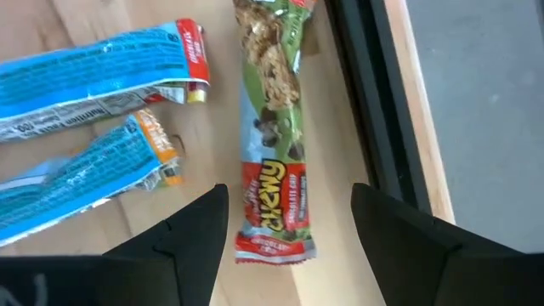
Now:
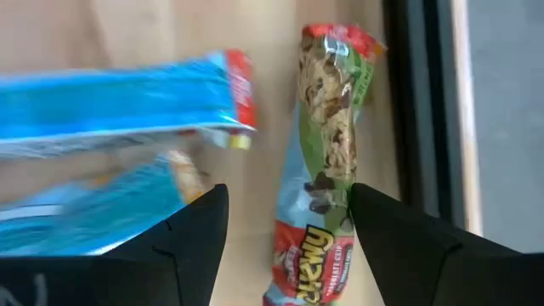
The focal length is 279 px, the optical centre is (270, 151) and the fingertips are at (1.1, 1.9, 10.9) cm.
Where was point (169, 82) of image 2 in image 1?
[126, 49]
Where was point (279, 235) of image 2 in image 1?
[242, 175]
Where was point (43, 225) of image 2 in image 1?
[32, 191]
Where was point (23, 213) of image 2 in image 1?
[15, 184]
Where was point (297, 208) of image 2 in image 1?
[253, 146]
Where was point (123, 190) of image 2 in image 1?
[99, 151]
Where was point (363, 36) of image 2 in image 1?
out of view
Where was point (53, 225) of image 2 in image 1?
[40, 190]
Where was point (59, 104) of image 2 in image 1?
[31, 81]
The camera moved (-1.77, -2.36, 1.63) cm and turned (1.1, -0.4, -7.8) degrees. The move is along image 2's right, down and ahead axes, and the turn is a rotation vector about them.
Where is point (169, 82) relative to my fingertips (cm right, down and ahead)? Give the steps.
In image 1: (126, 49)
Lens distortion: small
Corrected for the turn = (126, 49) rotated by (-1.1, 0.4, 7.8) degrees = (144, 37)
Shift in y = 37 − 82 = -45 px
Pixels from centre = 37 − 151 = -114 px
Depth = (focal length × move down − pixels from centre × move ahead) ÷ shift = (279 × (-2.36) − (-114) × 1.63) ÷ (-45) = (-658.44 − (-185.82)) ÷ (-45) = -472.62 ÷ (-45) = 10.5 cm
Right of the camera = (x − centre x) × depth ÷ focal length = (169 − 270) × 10.5 ÷ 279 = -3.8 cm
Down from the camera = (y − centre y) × depth ÷ focal length = (82 − 151) × 10.5 ÷ 279 = -2.6 cm
From the fingertips = (right, down, depth) − fingertips = (-3.8, -2.6, 10.5) − (1.1, 1.9, 10.9) = (-4.9, -4.5, -0.4) cm
Between the fingers? no
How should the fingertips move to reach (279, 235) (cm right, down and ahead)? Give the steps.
In image 1: (242, 175)
Lens distortion: small
Corrected for the turn = (242, 175) rotated by (-1.1, 0.4, 7.8) degrees = (241, 176)
Shift in y = 176 − 235 = -59 px
Pixels from centre = 176 − 151 = 25 px
Depth = (focal length × move down − pixels from centre × move ahead) ÷ shift = (279 × (-2.36) − 25 × 1.63) ÷ (-59) = (-658.44 − 40.75) ÷ (-59) = -699.19 ÷ (-59) = 11.9 cm
Right of the camera = (x − centre x) × depth ÷ focal length = (279 − 270) × 11.9 ÷ 279 = 0.4 cm
Down from the camera = (y − centre y) × depth ÷ focal length = (235 − 151) × 11.9 ÷ 279 = 3.6 cm
From the fingertips = (right, down, depth) − fingertips = (0.4, 3.6, 11.9) − (1.1, 1.9, 10.9) = (-0.7, 1.7, 1.0) cm
Between the fingers? no
